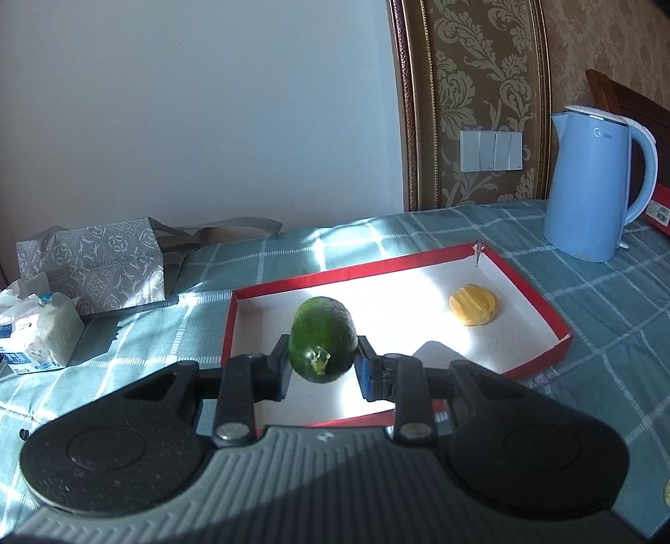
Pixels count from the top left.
farther item, the surface at x=242, y=316 vs the yellow ridged fruit near x=473, y=310 - the surface at x=242, y=316
the grey bag near x=92, y=268 vs the red tray near x=532, y=293 farther - the grey bag
deeper object, the surface at x=300, y=380 vs the surface at x=387, y=188 - the surface at x=387, y=188
the surface at x=283, y=226 camera range - 69.7 cm
sensor-to-surface at x=400, y=399 distance - 7.4 cm
distance from camera to the surface at x=470, y=184 - 61.0 cm
direct distance the red tray near x=532, y=293–the grey bag near x=92, y=268 - 56.4 cm
